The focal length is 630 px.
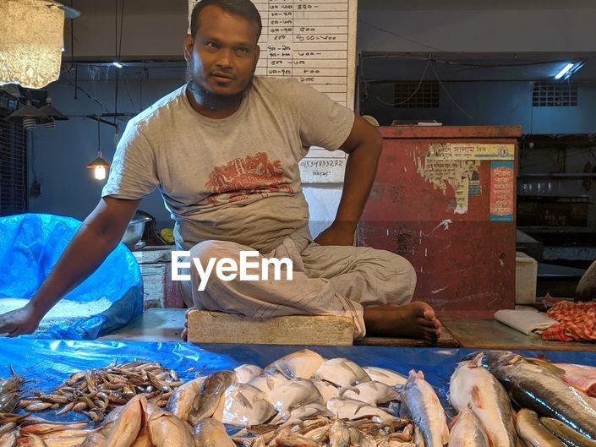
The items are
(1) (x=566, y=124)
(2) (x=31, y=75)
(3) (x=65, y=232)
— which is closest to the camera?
(2) (x=31, y=75)

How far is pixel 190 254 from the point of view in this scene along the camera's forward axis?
3410 mm

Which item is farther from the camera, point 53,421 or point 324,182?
point 324,182

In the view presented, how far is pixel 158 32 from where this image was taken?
37.4 ft

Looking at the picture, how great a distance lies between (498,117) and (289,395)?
12346 mm

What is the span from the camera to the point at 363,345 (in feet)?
11.4

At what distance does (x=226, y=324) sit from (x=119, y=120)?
1225 cm

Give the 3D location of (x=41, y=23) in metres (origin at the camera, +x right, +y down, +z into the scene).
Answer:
(-1.17, -0.91, 2.95)

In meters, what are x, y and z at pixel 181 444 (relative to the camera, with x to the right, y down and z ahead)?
(-0.34, 0.64, 1.78)

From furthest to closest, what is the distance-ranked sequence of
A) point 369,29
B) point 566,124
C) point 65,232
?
point 566,124
point 369,29
point 65,232

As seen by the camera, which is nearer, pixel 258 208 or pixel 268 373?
pixel 268 373

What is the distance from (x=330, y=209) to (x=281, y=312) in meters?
1.53

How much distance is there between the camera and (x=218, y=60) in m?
3.28

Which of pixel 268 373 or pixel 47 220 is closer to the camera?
pixel 268 373

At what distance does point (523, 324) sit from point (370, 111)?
971 centimetres

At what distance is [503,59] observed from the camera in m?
11.3

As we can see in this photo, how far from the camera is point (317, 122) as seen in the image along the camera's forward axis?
12.2 feet

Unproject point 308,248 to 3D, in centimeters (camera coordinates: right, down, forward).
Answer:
(6, 15, 374)

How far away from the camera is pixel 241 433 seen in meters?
1.99

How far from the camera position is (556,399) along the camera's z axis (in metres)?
2.08

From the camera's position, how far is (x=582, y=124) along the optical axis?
13.4m

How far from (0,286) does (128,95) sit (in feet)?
31.3

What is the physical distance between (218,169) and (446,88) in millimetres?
10828
